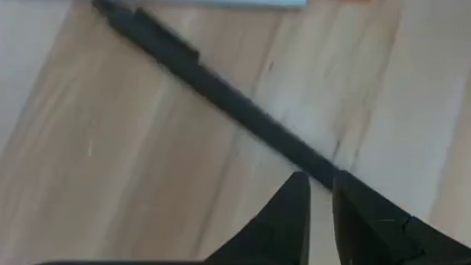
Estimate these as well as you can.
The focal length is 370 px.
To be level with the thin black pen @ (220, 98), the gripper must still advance 4 cm.
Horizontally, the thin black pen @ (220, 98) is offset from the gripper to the left.
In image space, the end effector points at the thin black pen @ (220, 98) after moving up.
